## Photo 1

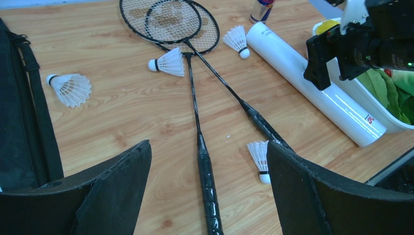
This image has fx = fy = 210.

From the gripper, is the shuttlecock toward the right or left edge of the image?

left

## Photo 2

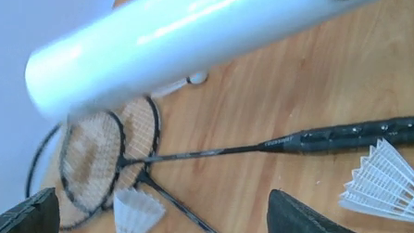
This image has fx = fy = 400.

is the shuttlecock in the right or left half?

left

